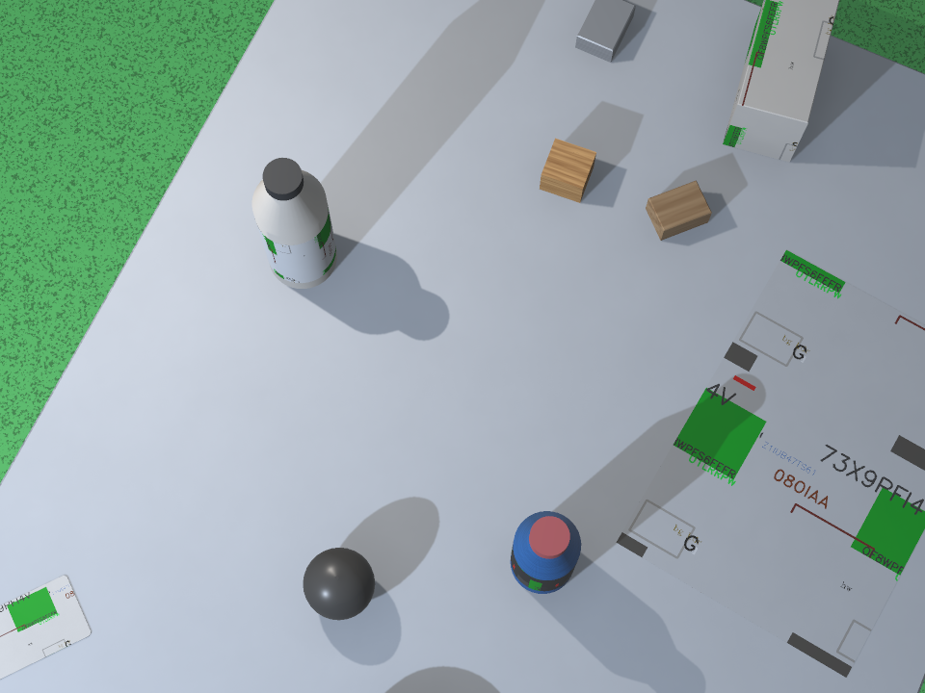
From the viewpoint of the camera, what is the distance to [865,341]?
1.388 meters

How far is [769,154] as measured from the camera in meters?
1.433

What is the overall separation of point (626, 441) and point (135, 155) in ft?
3.297

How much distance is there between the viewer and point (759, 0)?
86.63 inches

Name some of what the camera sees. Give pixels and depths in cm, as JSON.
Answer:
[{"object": "bottle", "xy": [544, 551], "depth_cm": 122.0}, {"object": "ball", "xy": [338, 583], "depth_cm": 126.9}]

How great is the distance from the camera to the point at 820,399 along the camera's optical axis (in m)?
1.373

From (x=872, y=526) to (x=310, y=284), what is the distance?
0.507 meters

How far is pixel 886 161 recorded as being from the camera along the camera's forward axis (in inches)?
56.60

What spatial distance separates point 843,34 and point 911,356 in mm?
916

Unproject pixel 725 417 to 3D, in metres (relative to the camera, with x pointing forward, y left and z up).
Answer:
(1.368, -0.218, -0.059)

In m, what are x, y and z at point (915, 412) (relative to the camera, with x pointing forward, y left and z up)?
(1.370, -0.378, -0.055)

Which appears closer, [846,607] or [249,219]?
[846,607]

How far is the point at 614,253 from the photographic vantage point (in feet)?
4.630

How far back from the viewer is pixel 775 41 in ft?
4.532

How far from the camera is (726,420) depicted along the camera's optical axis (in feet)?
4.486

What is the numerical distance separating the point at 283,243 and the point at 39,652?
37.9cm
